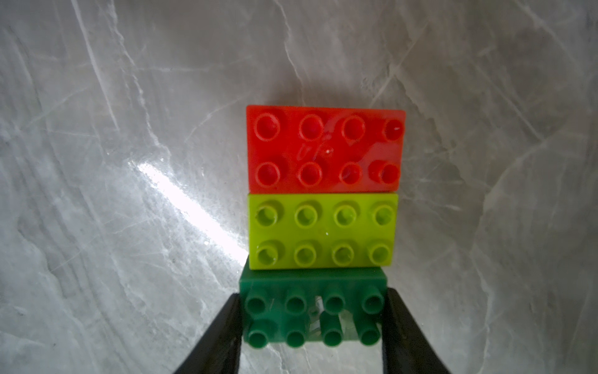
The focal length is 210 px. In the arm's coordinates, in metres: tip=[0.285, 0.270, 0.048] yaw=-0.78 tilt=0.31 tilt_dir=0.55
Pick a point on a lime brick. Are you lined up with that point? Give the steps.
Lime brick: at (322, 232)
Where the gripper would land: (298, 306)
Gap right in the picture ≈ 0.009 m
Gap up in the picture ≈ 0.033 m
Picture right, in the arm's axes = (cos(yaw), sin(yaw)) = (cos(-0.78), sin(-0.78)) = (0.711, -0.703)
Picture up, in the arm's axes = (-sin(yaw), cos(yaw)) = (0.703, 0.711)
Move = gap right × picture right + gap up × picture up = 0.009 × (0.711, -0.703) + 0.033 × (0.703, 0.711) = (0.030, 0.017) m
Goal = tip + move = (0.285, 0.270) + (0.030, 0.017) = (0.315, 0.287) m
Length of the move = √(0.030² + 0.017²) = 0.034 m
Lined up (within 0.02 m)? 0.034 ≥ 0.02, so no
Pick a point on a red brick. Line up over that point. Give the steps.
Red brick: at (325, 148)
Where the gripper would land: (298, 306)
Gap right in the picture ≈ 0.010 m
Gap up in the picture ≈ 0.066 m
Picture right, in the arm's axes = (cos(yaw), sin(yaw)) = (cos(-0.78), sin(-0.78)) = (0.711, -0.703)
Picture up, in the arm's axes = (-sin(yaw), cos(yaw)) = (0.703, 0.711)
Move = gap right × picture right + gap up × picture up = 0.010 × (0.711, -0.703) + 0.066 × (0.703, 0.711) = (0.054, 0.040) m
Goal = tip + move = (0.285, 0.270) + (0.054, 0.040) = (0.339, 0.310) m
Length of the move = √(0.054² + 0.040²) = 0.067 m
Already lined up (within 0.02 m)? 0.067 ≥ 0.02, so no
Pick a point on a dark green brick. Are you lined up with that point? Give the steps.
Dark green brick: at (312, 282)
Where the gripper would land: (298, 306)
Gap right in the picture ≈ 0.006 m
Gap up in the picture ≈ 0.014 m
Picture right, in the arm's axes = (cos(yaw), sin(yaw)) = (cos(-0.78), sin(-0.78)) = (0.711, -0.703)
Picture up, in the arm's axes = (-sin(yaw), cos(yaw)) = (0.703, 0.711)
Move = gap right × picture right + gap up × picture up = 0.006 × (0.711, -0.703) + 0.014 × (0.703, 0.711) = (0.014, 0.006) m
Goal = tip + move = (0.285, 0.270) + (0.014, 0.006) = (0.299, 0.276) m
Length of the move = √(0.014² + 0.006²) = 0.015 m
Lined up (within 0.02 m)? 0.015 < 0.02, so yes
